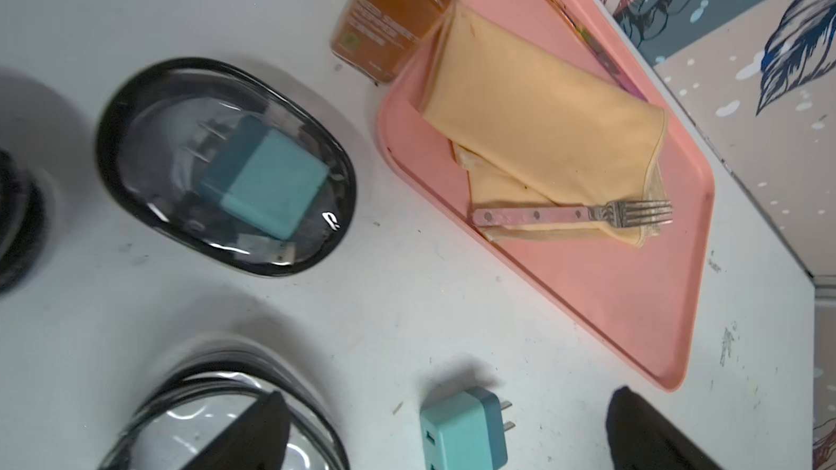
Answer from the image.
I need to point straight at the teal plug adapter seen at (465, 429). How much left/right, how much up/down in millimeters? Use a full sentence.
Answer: Getting the TCP in line with the teal plug adapter seen at (465, 429) takes 11 mm right and 113 mm down.
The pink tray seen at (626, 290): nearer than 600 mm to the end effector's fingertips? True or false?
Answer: true
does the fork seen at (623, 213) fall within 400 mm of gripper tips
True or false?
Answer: true
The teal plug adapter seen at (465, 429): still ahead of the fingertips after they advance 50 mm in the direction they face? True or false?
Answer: true
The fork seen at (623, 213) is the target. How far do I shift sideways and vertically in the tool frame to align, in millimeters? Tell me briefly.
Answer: Move the gripper 168 mm right and 69 mm down.
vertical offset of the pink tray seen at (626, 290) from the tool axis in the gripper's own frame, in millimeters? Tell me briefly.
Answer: Move the gripper 132 mm down.
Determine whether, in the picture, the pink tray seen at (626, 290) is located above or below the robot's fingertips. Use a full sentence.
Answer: In the picture, the pink tray seen at (626, 290) is above the robot's fingertips.
